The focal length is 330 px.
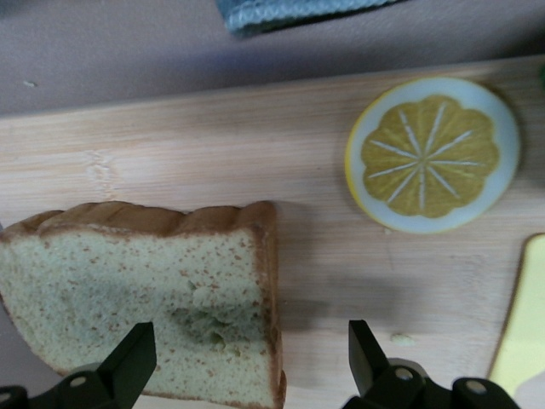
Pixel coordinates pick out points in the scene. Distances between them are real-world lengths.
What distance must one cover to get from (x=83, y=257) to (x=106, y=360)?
0.052 metres

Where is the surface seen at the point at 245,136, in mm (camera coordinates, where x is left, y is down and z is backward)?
(11, -27, -129)

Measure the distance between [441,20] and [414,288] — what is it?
10.6cm

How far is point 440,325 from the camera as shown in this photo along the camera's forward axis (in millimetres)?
153

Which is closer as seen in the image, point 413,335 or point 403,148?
point 403,148

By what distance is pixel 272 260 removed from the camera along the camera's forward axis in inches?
5.51

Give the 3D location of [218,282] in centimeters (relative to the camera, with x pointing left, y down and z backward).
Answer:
(2.4, 3.3, -14.1)

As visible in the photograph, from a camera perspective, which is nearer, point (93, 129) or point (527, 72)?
point (527, 72)

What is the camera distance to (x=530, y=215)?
0.407ft

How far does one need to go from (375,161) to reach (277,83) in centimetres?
4.7

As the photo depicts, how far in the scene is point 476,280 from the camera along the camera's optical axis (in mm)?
140

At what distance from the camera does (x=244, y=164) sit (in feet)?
0.440

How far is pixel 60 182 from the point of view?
15.3 cm

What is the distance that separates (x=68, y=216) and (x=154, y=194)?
0.041 metres

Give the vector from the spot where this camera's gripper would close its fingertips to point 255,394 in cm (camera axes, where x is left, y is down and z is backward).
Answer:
(-0.1, 3.8, -0.6)

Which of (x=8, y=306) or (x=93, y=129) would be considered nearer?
(x=93, y=129)

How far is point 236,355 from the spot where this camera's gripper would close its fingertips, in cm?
1.6

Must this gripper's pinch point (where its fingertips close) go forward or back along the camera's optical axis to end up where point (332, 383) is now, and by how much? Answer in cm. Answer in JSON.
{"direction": "forward", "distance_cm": 2.0}

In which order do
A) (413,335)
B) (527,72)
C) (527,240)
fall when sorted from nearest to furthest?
(527,72) < (527,240) < (413,335)

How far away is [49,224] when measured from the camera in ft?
0.481

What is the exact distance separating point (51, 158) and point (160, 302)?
83 millimetres

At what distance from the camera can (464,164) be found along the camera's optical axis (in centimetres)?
11.7

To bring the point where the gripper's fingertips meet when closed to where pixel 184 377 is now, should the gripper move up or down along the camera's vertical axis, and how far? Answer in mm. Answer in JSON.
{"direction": "down", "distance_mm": 32}

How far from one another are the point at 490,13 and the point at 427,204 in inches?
2.60

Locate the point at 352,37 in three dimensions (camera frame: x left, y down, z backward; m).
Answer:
(-0.027, -0.059, -0.115)

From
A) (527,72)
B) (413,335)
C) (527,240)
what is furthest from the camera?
(413,335)

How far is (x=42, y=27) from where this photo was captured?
13.0cm
